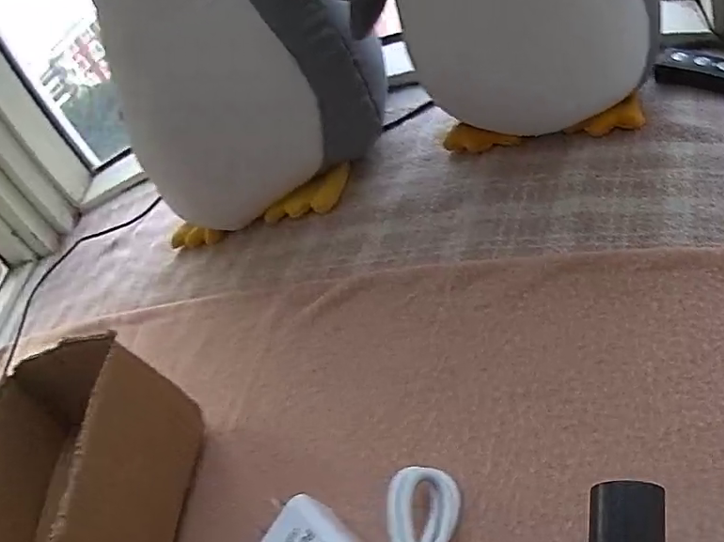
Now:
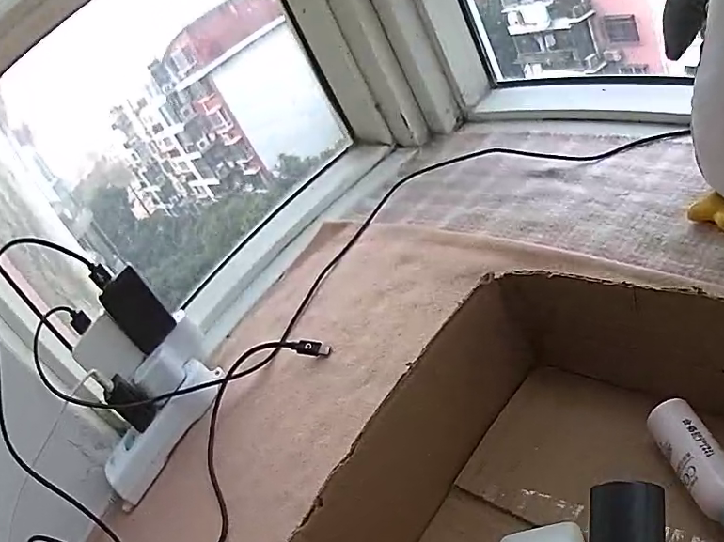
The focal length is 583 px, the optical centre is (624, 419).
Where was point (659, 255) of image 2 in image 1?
[151, 293]
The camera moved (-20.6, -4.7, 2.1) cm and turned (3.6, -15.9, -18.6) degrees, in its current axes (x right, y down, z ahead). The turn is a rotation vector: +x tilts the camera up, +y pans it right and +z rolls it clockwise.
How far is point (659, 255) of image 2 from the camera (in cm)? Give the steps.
Match in image 1: (151, 293)
Lens distortion: too large to triangulate
Depth ~ 34.0 cm
